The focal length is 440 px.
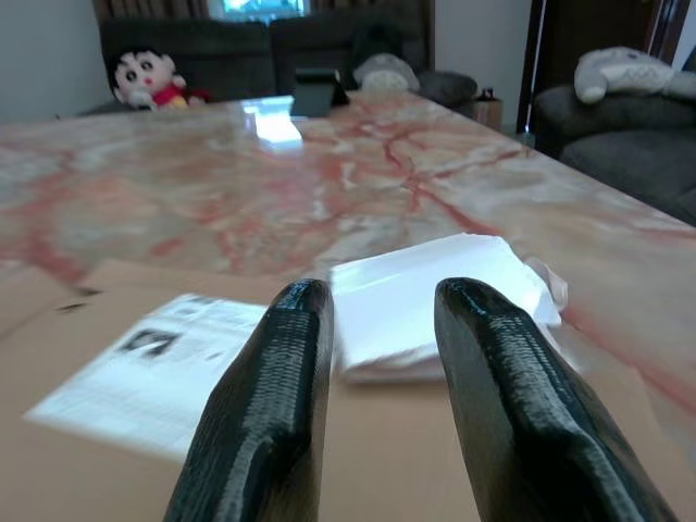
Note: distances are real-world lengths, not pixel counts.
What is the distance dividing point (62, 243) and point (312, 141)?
31.5 centimetres

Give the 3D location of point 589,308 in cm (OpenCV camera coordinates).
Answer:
(12.2, 2.5, 22.6)

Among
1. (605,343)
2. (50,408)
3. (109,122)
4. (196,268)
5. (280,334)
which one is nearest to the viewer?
(280,334)

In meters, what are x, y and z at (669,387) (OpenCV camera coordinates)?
(0.127, 0.052, 0.177)

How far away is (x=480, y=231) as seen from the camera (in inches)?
12.35

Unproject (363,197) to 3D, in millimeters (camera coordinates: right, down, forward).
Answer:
(10, -53, 382)

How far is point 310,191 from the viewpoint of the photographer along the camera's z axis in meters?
0.40

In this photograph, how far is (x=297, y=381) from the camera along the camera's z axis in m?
0.06

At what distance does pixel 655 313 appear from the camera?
8.63 inches

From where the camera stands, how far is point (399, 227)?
32.5 centimetres

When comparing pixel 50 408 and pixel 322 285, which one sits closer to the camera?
pixel 322 285

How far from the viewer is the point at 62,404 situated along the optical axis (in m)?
0.17

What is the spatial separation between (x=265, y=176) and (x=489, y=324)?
404 millimetres

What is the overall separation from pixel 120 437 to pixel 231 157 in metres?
0.42

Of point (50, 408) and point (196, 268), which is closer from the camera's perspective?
point (50, 408)

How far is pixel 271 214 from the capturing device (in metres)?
0.36

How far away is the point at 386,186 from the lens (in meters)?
0.40

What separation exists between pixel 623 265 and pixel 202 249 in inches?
10.69

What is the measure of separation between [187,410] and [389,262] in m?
0.13

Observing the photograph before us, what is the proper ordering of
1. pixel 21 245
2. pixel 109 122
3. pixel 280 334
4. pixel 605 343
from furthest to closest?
pixel 109 122 > pixel 21 245 > pixel 605 343 > pixel 280 334

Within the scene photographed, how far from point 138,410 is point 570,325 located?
19.5cm

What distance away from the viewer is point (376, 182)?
1.369 feet
